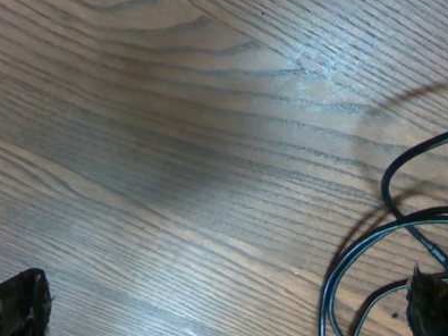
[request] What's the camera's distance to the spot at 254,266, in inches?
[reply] around 10.1 in
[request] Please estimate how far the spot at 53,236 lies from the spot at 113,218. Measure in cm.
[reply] around 4.3 cm
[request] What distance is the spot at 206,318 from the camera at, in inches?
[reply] around 10.7 in
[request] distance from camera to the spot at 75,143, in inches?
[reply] around 9.1 in
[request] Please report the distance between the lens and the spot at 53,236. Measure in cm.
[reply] around 25.1 cm
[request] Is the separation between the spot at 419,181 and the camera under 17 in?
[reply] yep
